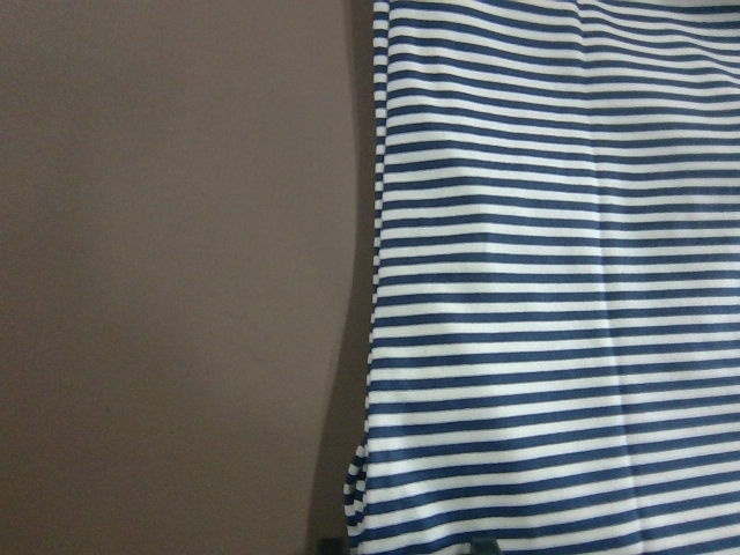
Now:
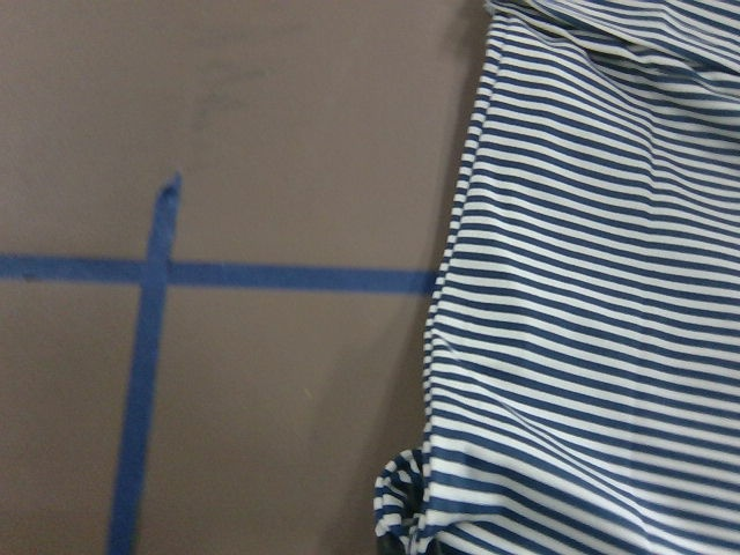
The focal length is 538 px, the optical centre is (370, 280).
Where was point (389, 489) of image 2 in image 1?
moved
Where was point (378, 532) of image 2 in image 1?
moved
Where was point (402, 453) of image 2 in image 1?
moved
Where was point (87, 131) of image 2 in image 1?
out of view
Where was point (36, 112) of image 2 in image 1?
out of view
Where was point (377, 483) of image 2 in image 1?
moved
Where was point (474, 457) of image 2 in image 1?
moved
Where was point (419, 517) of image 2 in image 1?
moved
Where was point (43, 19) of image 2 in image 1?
out of view
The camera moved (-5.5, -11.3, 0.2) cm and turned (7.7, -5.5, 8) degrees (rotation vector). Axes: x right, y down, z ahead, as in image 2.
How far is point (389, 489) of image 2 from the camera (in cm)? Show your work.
Same point in image 1: it moved, so can't triangulate
Depth ≈ 19.2 cm
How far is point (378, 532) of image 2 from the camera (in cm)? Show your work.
Same point in image 1: it moved, so can't triangulate
Depth ≈ 18.7 cm
